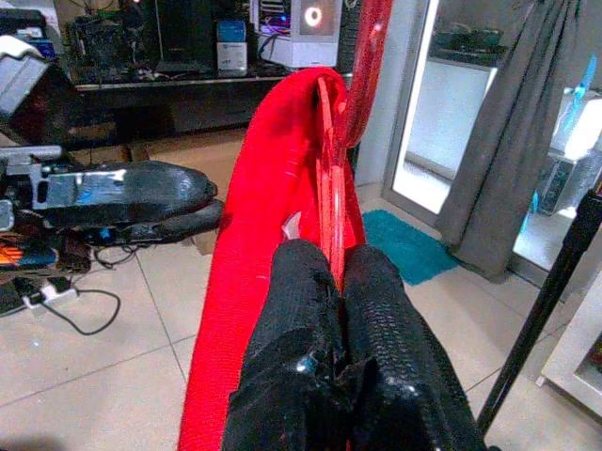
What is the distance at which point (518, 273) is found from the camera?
1.431 metres

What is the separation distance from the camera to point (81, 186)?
0.144 metres

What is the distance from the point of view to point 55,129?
0.610 ft

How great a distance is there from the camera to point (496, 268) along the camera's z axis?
1.327 m

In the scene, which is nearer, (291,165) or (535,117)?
(291,165)

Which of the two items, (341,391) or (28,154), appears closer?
(341,391)

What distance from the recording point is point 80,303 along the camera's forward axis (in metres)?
1.210

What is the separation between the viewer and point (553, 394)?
101.6 cm

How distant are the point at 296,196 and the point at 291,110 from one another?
0.127 feet

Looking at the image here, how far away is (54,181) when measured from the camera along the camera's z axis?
0.467 ft

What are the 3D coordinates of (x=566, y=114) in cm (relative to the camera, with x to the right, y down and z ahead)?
(83.5, -33.6, 119.1)

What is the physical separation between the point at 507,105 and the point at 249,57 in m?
0.896

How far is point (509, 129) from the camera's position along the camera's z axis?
1172mm

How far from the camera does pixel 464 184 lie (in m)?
1.308

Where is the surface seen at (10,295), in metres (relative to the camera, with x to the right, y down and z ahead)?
(-0.914, 0.235, 1.183)

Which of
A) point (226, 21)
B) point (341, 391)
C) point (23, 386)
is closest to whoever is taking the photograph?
point (341, 391)

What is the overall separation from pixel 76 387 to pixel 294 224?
107.3 cm

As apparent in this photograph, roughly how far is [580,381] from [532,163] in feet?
1.994

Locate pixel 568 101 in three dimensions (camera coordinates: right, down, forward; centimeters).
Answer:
(82.2, -36.9, 116.3)

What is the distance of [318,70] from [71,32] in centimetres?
142.5

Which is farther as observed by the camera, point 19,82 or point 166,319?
point 166,319

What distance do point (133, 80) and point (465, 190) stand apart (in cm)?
112.8

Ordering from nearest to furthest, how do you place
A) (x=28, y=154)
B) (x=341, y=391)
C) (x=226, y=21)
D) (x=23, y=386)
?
(x=341, y=391) → (x=28, y=154) → (x=23, y=386) → (x=226, y=21)
